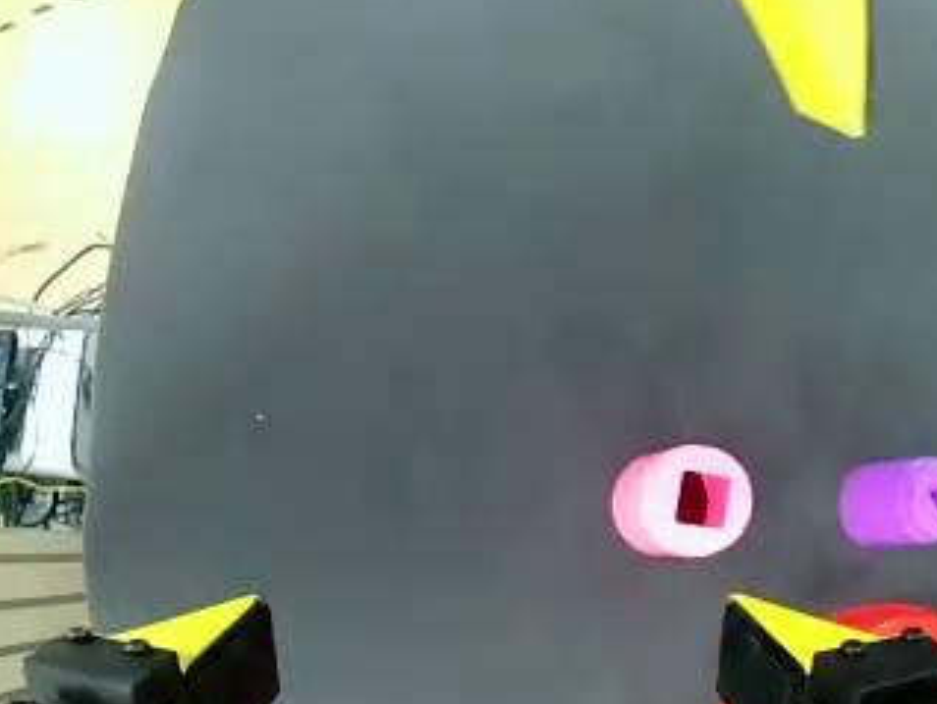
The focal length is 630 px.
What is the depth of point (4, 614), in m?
0.340
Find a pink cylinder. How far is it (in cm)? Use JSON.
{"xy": [682, 499], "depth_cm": 20.3}
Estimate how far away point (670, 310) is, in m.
0.254
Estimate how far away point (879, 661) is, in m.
0.067
